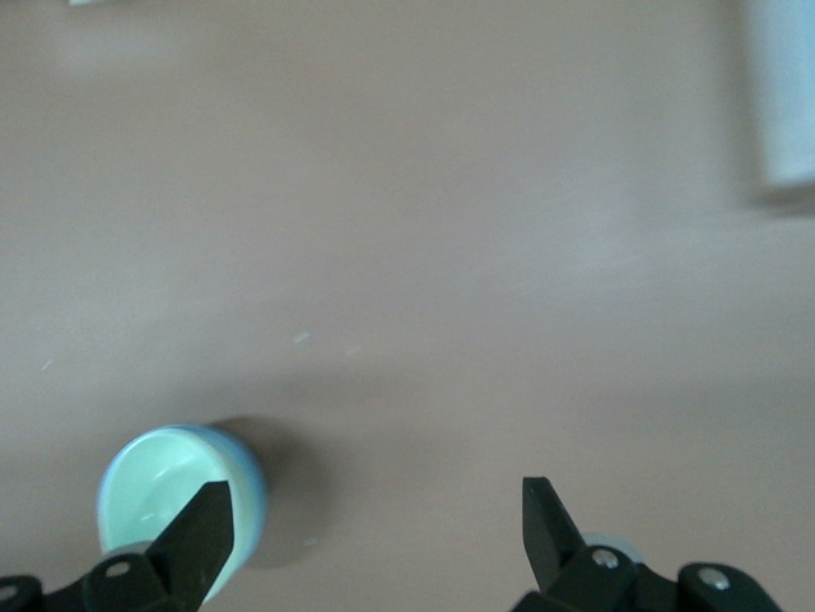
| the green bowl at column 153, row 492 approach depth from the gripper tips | 22 centimetres |
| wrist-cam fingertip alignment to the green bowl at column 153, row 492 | 19 centimetres to the left; 11 centimetres down |
